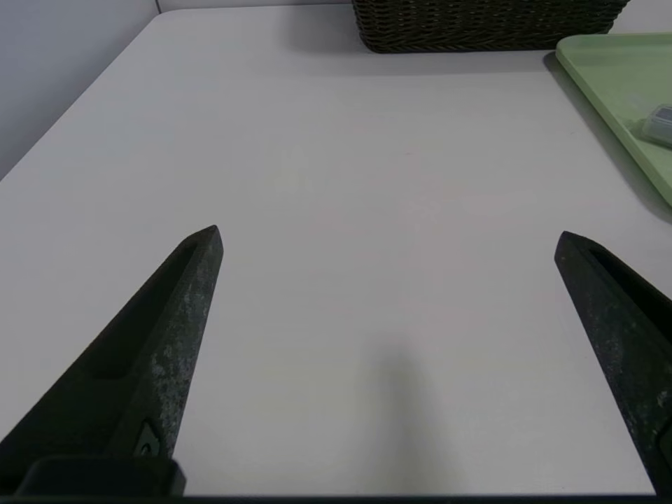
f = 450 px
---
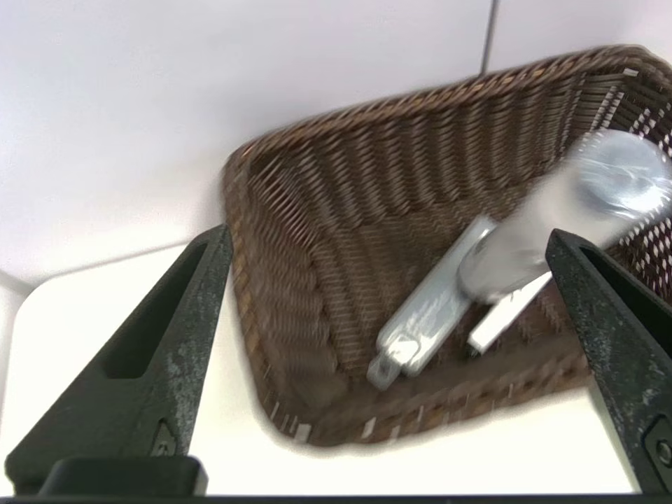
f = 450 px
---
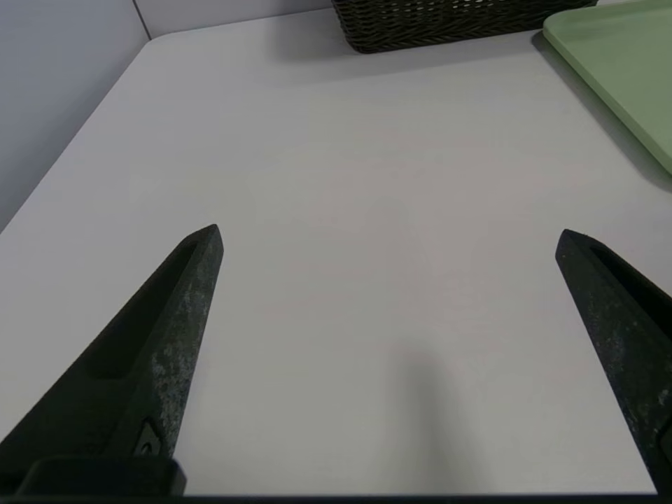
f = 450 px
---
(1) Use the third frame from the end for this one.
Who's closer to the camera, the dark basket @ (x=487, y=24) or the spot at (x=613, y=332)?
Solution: the spot at (x=613, y=332)
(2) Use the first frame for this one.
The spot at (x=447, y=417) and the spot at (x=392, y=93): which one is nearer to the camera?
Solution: the spot at (x=447, y=417)
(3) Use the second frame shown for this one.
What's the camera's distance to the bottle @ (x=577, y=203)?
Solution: 7.0 in
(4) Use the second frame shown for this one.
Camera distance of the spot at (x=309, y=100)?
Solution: 11.3 in
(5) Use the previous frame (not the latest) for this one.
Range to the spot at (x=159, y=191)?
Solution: 13.2 in
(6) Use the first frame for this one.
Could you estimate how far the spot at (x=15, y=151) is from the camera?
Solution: 14.2 in
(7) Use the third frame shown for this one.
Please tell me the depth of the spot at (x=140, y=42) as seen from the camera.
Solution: 22.1 in
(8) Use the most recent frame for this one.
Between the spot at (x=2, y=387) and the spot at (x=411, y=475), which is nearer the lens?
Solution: the spot at (x=411, y=475)
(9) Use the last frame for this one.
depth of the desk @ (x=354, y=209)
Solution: 10.8 in
